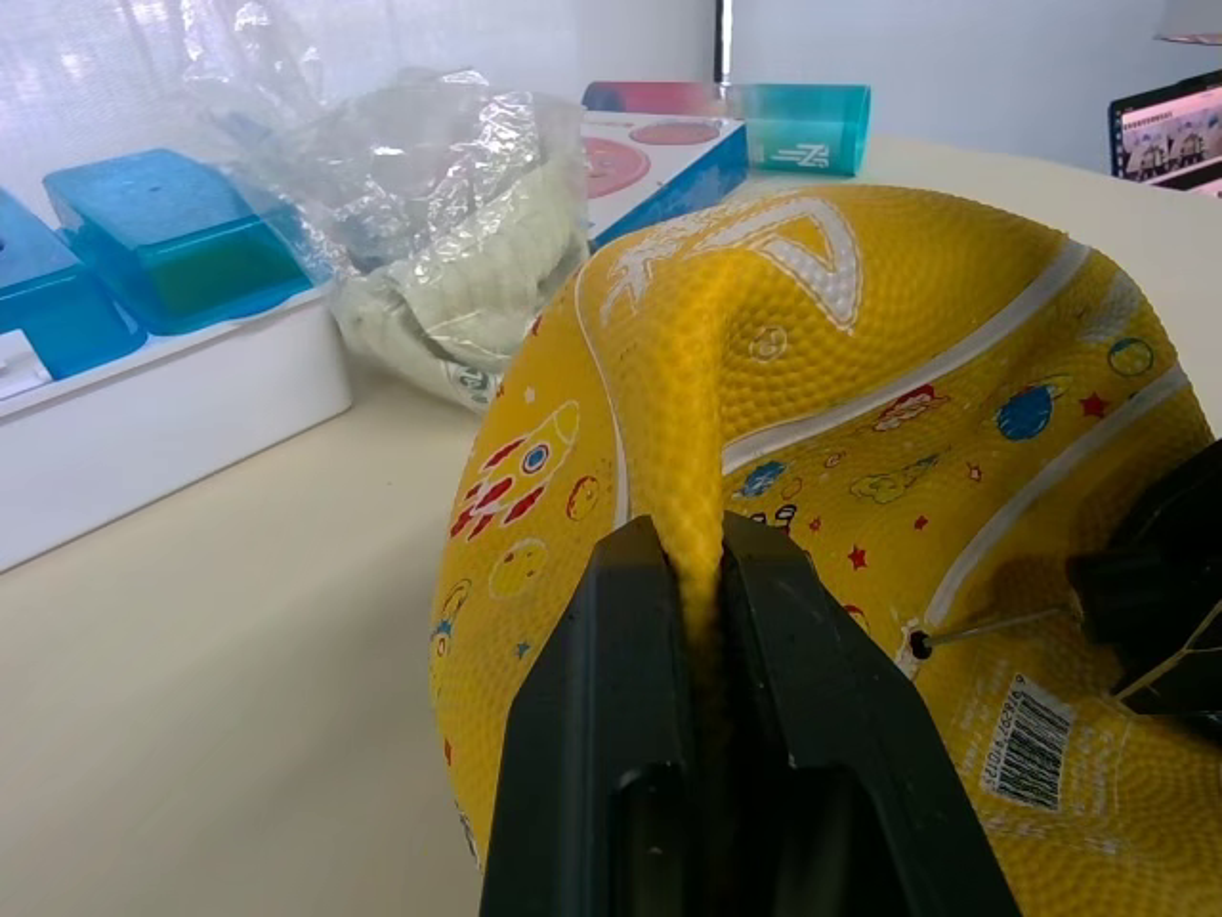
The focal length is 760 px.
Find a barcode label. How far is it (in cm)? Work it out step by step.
Position in the image: (1024, 759)
Opposite edges: (996, 732), (1064, 751)
Size in pixels = sqrt((1064 - 996)^2 + (751 - 732)^2) = 71 px
True size ≈ 1.4 cm
Distance = focal length * true size / size in pixels = 760 * 1.4 / 71 = 15.0 cm
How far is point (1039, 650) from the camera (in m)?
0.17
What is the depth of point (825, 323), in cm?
11.5
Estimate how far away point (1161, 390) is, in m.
0.15
